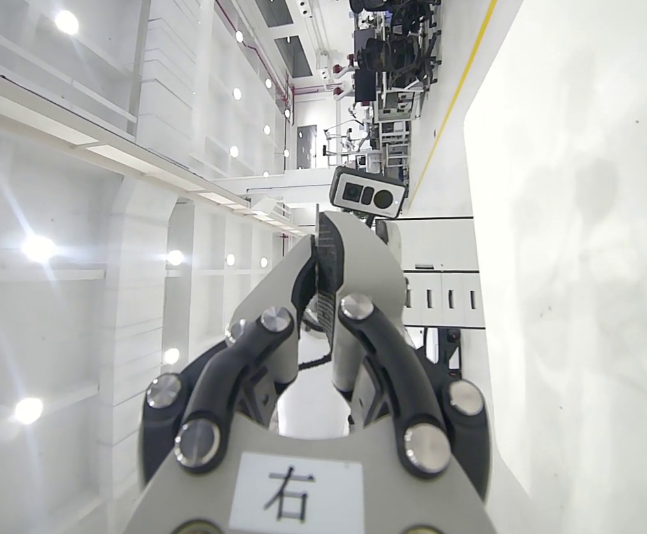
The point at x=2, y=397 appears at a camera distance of 2.6 metres.
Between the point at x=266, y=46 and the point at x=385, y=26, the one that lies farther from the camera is the point at x=266, y=46.
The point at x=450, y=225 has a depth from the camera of 2.1 metres.
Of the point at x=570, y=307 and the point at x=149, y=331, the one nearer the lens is the point at x=570, y=307.
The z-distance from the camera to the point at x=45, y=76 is 2.6 metres.
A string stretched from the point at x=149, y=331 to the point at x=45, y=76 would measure 3.1 metres.
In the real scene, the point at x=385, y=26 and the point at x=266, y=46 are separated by 3.1 metres, point to point.
